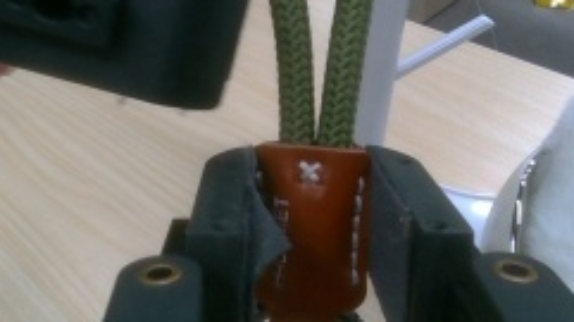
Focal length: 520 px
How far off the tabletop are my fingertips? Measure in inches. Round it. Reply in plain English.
The fingertips are 6 inches off the tabletop.
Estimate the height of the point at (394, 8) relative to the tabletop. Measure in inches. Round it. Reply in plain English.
Measured up from the tabletop, the point at (394, 8) is at 5 inches.
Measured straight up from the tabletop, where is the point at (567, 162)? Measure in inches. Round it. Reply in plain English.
Measured up from the tabletop, the point at (567, 162) is at 4 inches.
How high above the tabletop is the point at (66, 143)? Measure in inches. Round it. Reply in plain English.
Measured up from the tabletop, the point at (66, 143) is at 0 inches.
